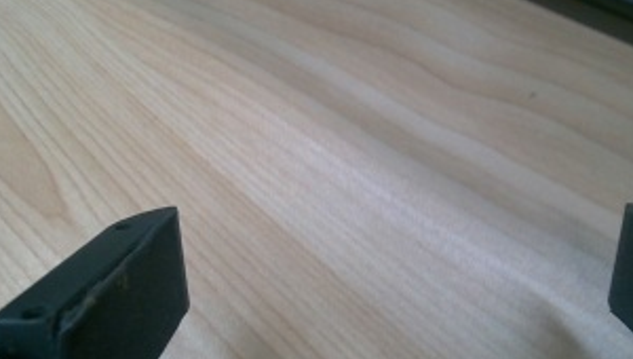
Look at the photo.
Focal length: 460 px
(1) is the surface at (334, 24) closer than 0.3 m to the camera
Solution: Yes.
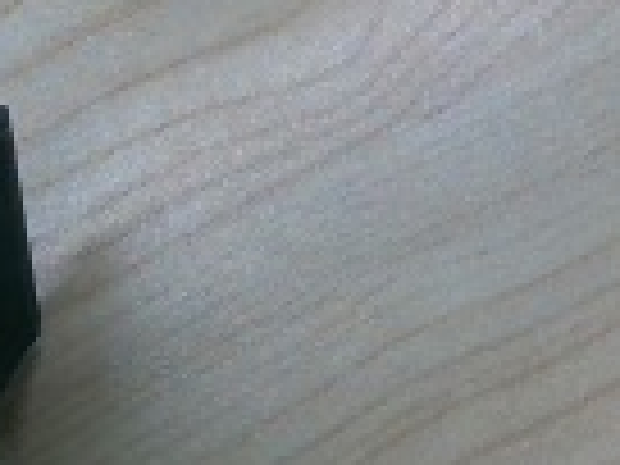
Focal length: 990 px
(2) is the surface at (116, 189) closer than 0.06 m to the camera
Solution: No.
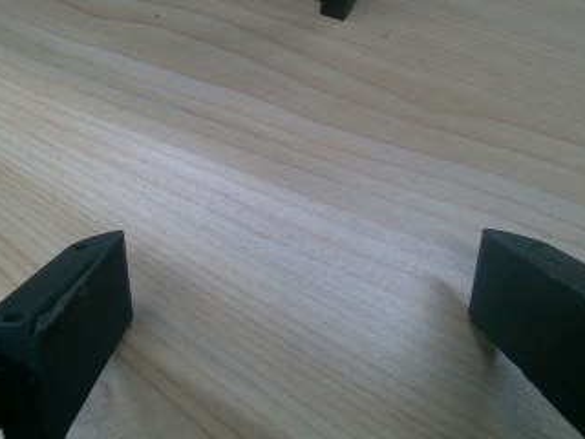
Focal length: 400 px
(3) is the surface at (94, 218) closer than 0.2 m to the camera
Solution: Yes.
